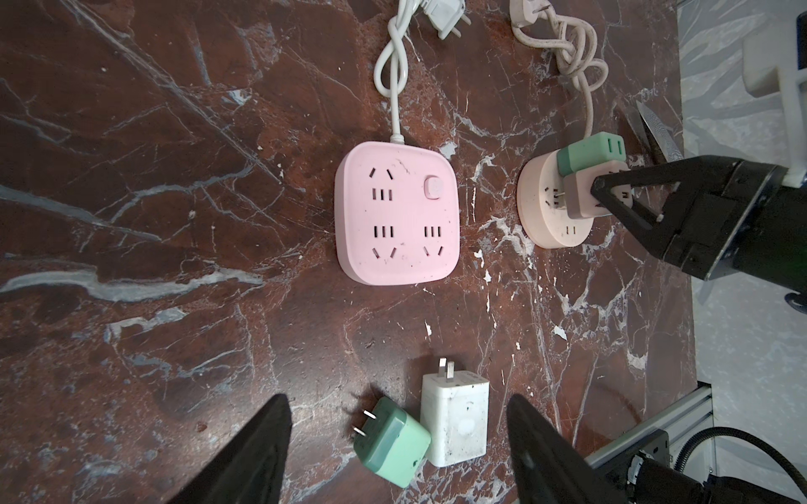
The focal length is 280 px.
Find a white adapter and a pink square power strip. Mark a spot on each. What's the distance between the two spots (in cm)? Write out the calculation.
White adapter: pixel (455, 392), depth ~ 22.7 cm
Pink square power strip: pixel (396, 202), depth ~ 20.8 cm
Gap in the image plane ~ 14.7 cm
Depth gap = 22.7 - 20.8 = 1.9 cm
Distance = sqrt(gap in the image plane**2 + depth gap**2) = sqrt(14.7**2 + 1.9**2) = 14.8 cm
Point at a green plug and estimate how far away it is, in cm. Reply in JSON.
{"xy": [598, 149], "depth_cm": 26.4}
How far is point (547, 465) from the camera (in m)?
0.07
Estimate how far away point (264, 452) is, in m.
0.08
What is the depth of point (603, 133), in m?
0.26
